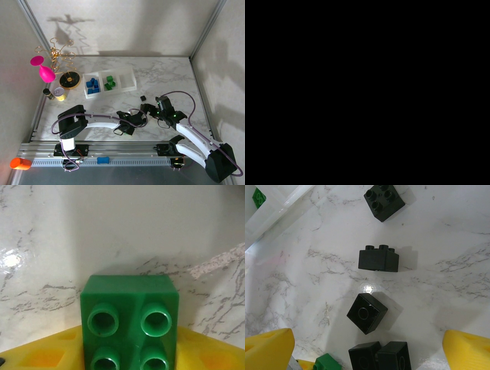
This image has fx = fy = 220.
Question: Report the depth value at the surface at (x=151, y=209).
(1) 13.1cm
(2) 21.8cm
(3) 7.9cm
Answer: 3

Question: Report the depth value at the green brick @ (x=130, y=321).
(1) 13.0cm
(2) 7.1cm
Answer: 2

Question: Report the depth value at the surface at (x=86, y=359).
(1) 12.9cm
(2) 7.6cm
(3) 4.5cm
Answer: 2

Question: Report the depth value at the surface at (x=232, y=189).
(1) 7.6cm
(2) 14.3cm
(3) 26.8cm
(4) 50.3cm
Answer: 1

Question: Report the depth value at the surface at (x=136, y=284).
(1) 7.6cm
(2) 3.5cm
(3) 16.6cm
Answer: 1

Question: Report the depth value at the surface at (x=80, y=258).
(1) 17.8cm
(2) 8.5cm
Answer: 2

